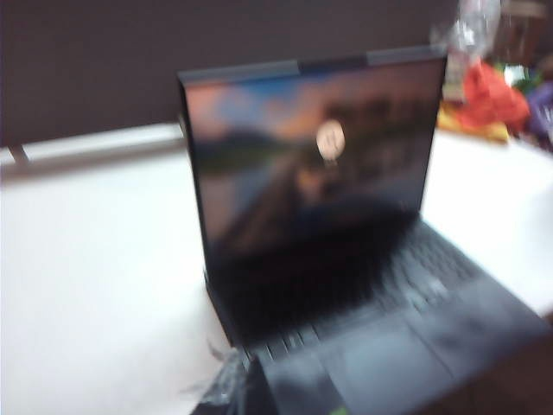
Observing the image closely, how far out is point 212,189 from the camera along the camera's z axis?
447 mm

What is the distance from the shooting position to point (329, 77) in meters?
0.453

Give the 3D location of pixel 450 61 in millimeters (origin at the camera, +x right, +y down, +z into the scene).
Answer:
(429, -378, 1015)

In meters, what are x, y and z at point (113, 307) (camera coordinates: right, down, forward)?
(-0.210, 0.122, 0.486)

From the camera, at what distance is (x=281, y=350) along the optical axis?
425 millimetres

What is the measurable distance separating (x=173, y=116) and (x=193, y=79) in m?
0.489

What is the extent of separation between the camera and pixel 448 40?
1.026m

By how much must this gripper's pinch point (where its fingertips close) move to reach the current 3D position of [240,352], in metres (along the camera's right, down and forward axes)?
(-0.037, 0.116, 0.327)

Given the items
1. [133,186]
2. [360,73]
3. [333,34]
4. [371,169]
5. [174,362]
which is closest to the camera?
[174,362]

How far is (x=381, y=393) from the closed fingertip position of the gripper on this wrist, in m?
0.347

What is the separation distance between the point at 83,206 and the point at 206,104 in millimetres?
376

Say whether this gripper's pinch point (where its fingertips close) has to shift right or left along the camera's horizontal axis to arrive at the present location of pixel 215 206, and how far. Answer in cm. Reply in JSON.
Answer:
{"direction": "left", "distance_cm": 7.1}

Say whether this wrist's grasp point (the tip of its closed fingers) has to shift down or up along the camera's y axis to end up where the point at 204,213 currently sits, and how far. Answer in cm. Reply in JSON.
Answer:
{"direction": "up", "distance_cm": 3.2}

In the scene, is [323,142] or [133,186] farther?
[133,186]

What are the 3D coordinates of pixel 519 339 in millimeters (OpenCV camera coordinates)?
(272, 151, 455)

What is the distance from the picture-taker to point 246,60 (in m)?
0.843

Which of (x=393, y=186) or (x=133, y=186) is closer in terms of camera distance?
(x=393, y=186)

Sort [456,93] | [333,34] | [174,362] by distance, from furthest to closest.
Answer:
[456,93] > [333,34] > [174,362]

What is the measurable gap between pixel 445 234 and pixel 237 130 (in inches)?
15.50

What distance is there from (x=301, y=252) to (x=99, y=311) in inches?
10.51

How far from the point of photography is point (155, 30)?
2.414ft

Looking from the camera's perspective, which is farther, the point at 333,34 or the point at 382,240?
the point at 333,34

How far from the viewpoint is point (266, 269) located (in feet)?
1.717

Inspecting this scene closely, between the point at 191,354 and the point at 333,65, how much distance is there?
36.3cm

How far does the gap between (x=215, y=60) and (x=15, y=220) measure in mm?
471

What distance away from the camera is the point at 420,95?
0.529 m

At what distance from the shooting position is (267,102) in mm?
430
